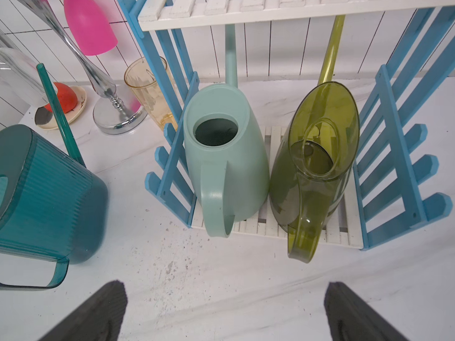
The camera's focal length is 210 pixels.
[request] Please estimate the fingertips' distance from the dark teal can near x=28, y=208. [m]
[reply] 0.312 meters
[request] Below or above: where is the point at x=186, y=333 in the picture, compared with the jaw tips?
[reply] below
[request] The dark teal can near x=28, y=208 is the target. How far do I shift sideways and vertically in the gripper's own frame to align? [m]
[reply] 0.259 meters to the left and 0.072 meters down
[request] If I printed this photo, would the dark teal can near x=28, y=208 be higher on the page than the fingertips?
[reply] yes
